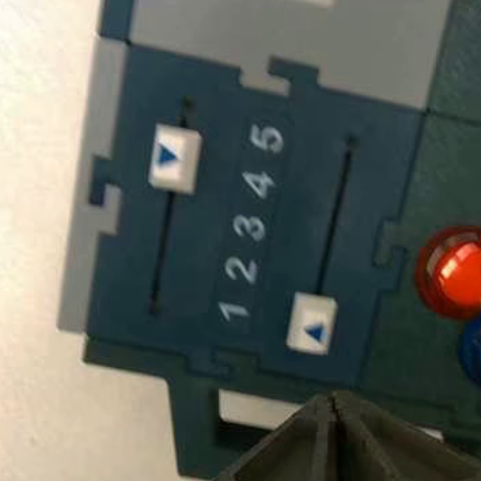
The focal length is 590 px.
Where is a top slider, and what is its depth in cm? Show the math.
Pixel: (169, 158)
Edge pixels: (170, 190), (179, 128)
Size in the image = sqrt((179 - 170)^2 + (190 - 128)^2) = 63 px
True size ≈ 1.9 cm
Depth = focal length * true size / size in the image = 590 * 1.9 / 63 = 17.8 cm
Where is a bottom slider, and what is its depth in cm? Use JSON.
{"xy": [313, 322], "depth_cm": 19.5}
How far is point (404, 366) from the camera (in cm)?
21.2
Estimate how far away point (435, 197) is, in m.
0.20
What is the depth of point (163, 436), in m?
0.31
